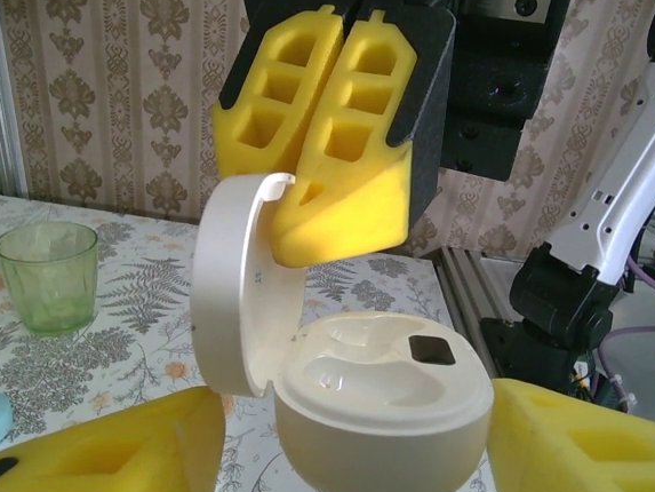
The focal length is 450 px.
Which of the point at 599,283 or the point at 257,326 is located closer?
the point at 257,326

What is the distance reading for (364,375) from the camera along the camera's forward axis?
8.6cm

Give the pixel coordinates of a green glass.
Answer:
(47, 274)

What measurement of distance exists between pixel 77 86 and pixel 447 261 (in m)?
0.628

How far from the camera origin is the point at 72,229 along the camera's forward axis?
46.1cm

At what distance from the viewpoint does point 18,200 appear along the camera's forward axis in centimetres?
69.3

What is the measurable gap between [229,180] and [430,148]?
55mm

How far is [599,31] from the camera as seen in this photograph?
0.604 m

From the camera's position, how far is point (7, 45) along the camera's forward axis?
25.83 inches

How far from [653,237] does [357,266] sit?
716 millimetres

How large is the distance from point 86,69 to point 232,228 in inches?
28.50

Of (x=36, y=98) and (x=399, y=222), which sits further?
(x=36, y=98)

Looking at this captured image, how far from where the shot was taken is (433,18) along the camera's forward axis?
107mm

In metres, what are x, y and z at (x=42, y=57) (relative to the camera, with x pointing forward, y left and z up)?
(0.661, 0.417, 0.276)

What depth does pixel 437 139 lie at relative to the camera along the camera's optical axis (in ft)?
0.390

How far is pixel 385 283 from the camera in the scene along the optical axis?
24.65 inches

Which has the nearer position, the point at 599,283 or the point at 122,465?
the point at 122,465

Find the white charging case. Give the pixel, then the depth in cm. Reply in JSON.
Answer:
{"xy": [375, 414], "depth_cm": 7.5}

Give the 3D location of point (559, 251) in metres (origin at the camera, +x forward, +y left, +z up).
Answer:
(0.401, -0.214, -0.005)
